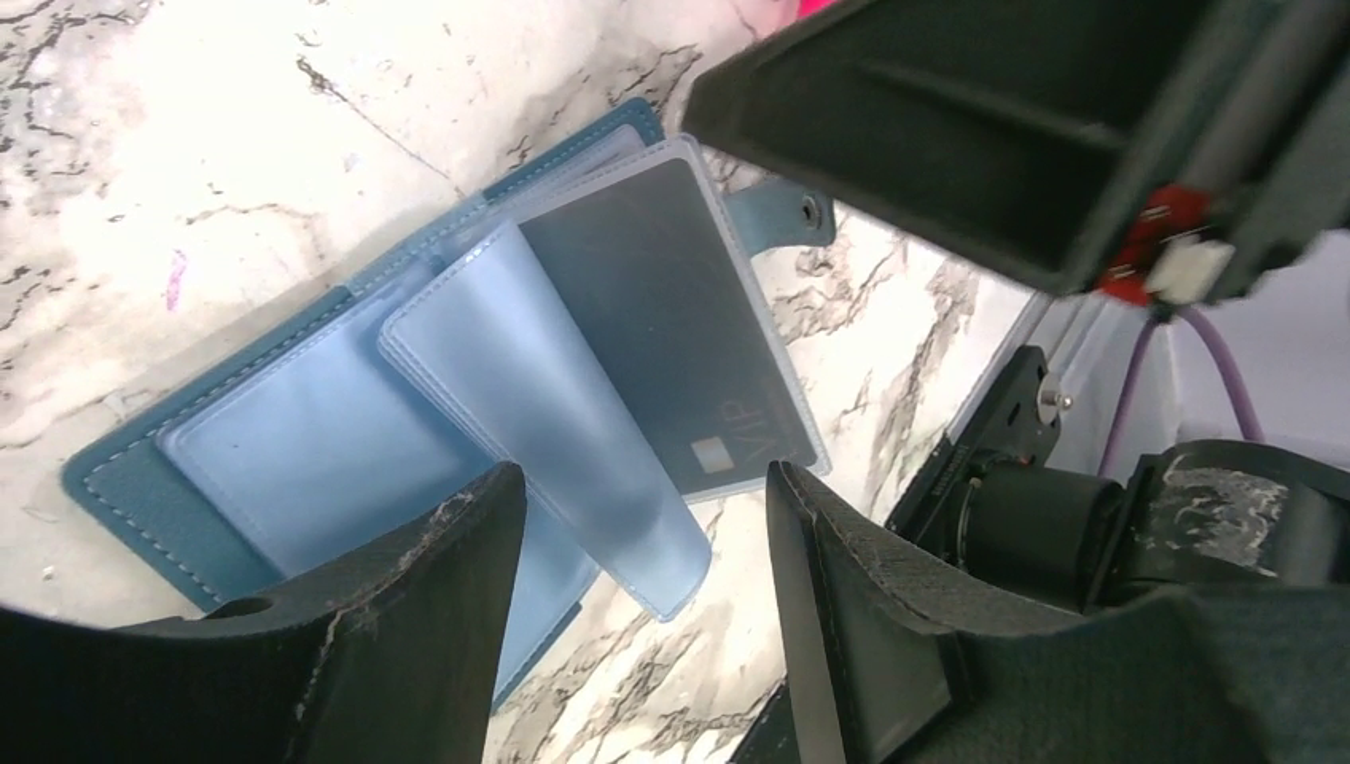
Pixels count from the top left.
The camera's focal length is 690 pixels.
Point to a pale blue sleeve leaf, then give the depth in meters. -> x=542, y=398, 0.151 m
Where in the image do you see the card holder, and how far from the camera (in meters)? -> x=238, y=462, 0.133 m
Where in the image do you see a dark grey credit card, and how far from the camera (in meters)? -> x=669, y=304, 0.152 m
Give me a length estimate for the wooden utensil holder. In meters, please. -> not visible
